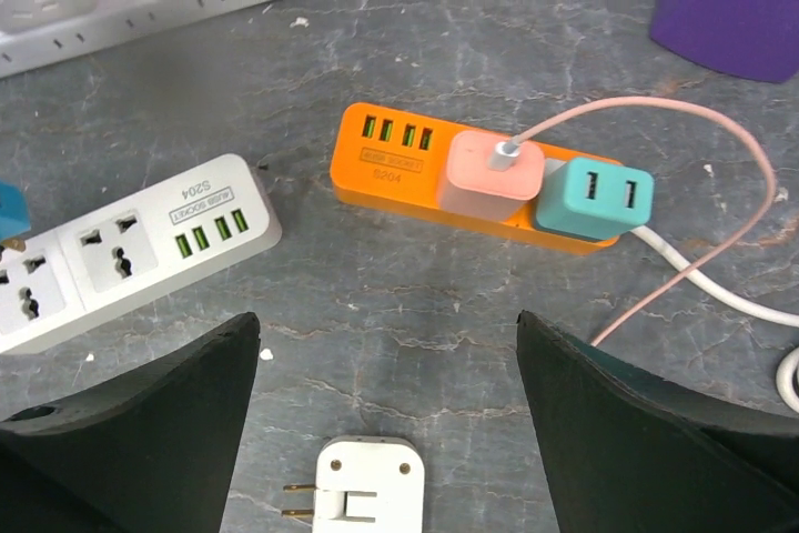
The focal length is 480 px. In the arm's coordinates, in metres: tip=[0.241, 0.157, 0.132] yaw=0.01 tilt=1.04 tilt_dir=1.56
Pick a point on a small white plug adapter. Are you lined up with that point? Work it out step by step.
Small white plug adapter: at (368, 483)
Spot straight below the gripper: (384, 332)
Gap right in the picture ≈ -0.008 m
Gap up in the picture ≈ -0.078 m
Picture right, in the arm's axes = (cos(yaw), sin(yaw)) = (cos(0.01), sin(0.01)) = (1.000, 0.010)
Picture up, in the arm's axes = (-sin(yaw), cos(yaw)) = (-0.010, 1.000)
Move = gap right × picture right + gap up × picture up = -0.008 × (1.000, 0.010) + (-0.078) × (-0.010, 1.000) = (-0.007, -0.078) m
New position = tip + move = (0.241, 0.157) + (-0.007, -0.078) = (0.234, 0.079) m
Distance to move = √((-0.007)² + (-0.078)²) = 0.078 m
Lined up (within 0.02 m)? 0.078 ≥ 0.02, so no
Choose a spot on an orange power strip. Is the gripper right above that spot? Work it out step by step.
Orange power strip: at (388, 168)
Spot straight below the gripper: (384, 332)
Gap right in the picture ≈ 0.003 m
Gap up in the picture ≈ 0.085 m
Picture right, in the arm's axes = (cos(yaw), sin(yaw)) = (cos(0.01), sin(0.01)) = (1.000, 0.010)
Picture up, in the arm's axes = (-sin(yaw), cos(yaw)) = (-0.010, 1.000)
Move = gap right × picture right + gap up × picture up = 0.003 × (1.000, 0.010) + 0.085 × (-0.010, 1.000) = (0.002, 0.085) m
New position = tip + move = (0.241, 0.157) + (0.002, 0.085) = (0.243, 0.242) m
Distance to move = √(0.002² + 0.085²) = 0.085 m
Lined up (within 0.02 m)? 0.085 ≥ 0.02, so no
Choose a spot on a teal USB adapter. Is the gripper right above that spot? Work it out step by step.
Teal USB adapter: at (595, 200)
Spot straight below the gripper: (384, 332)
Gap right in the picture ≈ 0.092 m
Gap up in the picture ≈ 0.055 m
Picture right, in the arm's axes = (cos(yaw), sin(yaw)) = (cos(0.01), sin(0.01)) = (1.000, 0.010)
Picture up, in the arm's axes = (-sin(yaw), cos(yaw)) = (-0.010, 1.000)
Move = gap right × picture right + gap up × picture up = 0.092 × (1.000, 0.010) + 0.055 × (-0.010, 1.000) = (0.091, 0.056) m
New position = tip + move = (0.241, 0.157) + (0.091, 0.056) = (0.332, 0.213) m
Distance to move = √(0.091² + 0.056²) = 0.107 m
Lined up (within 0.02 m)? 0.107 ≥ 0.02, so no
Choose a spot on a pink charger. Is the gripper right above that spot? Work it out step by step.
Pink charger: at (484, 173)
Spot straight below the gripper: (384, 332)
Gap right in the picture ≈ 0.044 m
Gap up in the picture ≈ 0.068 m
Picture right, in the arm's axes = (cos(yaw), sin(yaw)) = (cos(0.01), sin(0.01)) = (1.000, 0.010)
Picture up, in the arm's axes = (-sin(yaw), cos(yaw)) = (-0.010, 1.000)
Move = gap right × picture right + gap up × picture up = 0.044 × (1.000, 0.010) + 0.068 × (-0.010, 1.000) = (0.043, 0.068) m
New position = tip + move = (0.241, 0.157) + (0.043, 0.068) = (0.284, 0.225) m
Distance to move = √(0.043² + 0.068²) = 0.080 m
Lined up (within 0.02 m)? 0.080 ≥ 0.02, so no
